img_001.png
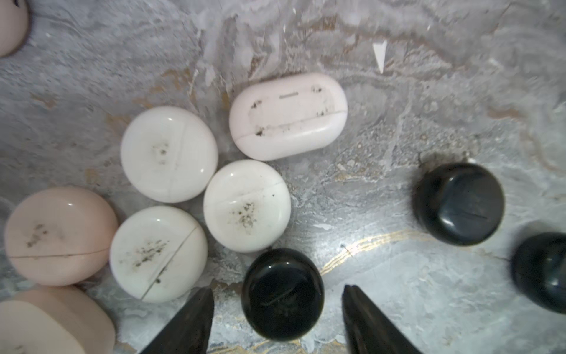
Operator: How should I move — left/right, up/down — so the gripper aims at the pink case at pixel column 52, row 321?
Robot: left by 11.1 centimetres and down by 1.3 centimetres
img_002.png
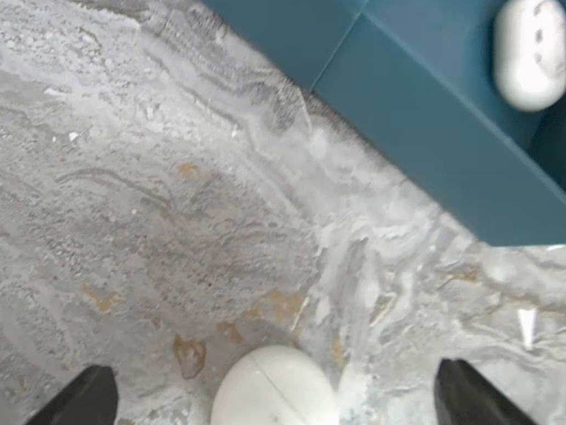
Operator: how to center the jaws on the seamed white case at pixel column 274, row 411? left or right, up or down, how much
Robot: left by 0.1 centimetres and down by 4.8 centimetres
